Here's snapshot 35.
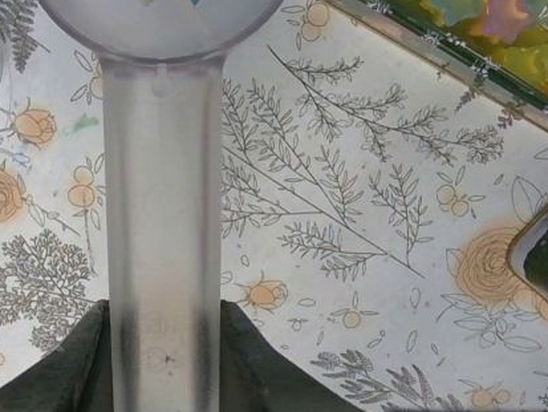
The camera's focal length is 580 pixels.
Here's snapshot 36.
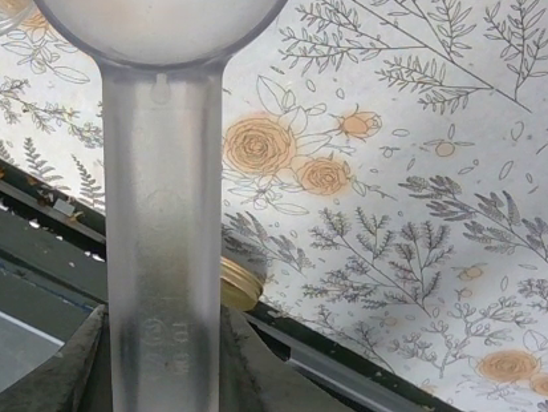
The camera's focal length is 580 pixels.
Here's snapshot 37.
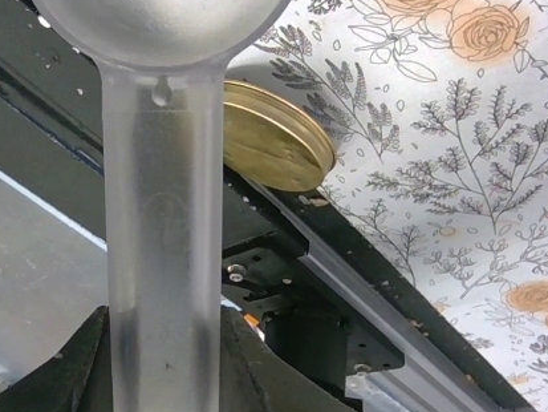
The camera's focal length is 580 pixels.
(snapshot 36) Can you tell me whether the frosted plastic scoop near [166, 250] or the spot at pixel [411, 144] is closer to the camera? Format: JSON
{"estimate": "frosted plastic scoop near [166, 250]"}
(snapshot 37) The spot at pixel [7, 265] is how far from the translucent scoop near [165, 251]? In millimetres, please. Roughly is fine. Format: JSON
{"estimate_mm": 398}
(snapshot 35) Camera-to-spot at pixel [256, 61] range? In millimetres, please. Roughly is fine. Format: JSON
{"estimate_mm": 266}
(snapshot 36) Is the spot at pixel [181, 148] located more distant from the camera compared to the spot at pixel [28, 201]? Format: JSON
{"estimate": false}
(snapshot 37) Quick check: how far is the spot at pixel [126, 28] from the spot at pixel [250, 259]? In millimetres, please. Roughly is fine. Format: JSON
{"estimate_mm": 317}
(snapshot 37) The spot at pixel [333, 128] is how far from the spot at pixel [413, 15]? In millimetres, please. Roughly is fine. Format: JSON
{"estimate_mm": 71}
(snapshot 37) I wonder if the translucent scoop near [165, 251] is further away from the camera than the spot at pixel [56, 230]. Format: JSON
{"estimate": false}
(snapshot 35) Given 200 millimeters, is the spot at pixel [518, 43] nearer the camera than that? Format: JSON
{"estimate": false}
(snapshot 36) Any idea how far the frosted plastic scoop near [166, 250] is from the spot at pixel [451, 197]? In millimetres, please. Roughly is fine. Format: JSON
{"estimate_mm": 263}
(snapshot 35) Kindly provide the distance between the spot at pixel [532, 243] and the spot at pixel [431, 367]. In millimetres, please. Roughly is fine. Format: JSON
{"estimate_mm": 82}
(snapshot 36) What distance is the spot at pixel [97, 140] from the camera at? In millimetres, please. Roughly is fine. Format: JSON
{"estimate_mm": 332}
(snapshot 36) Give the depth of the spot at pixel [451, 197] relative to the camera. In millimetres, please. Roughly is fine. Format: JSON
{"estimate_mm": 347}
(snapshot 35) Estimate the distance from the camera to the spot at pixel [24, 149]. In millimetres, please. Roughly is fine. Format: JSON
{"estimate_mm": 258}
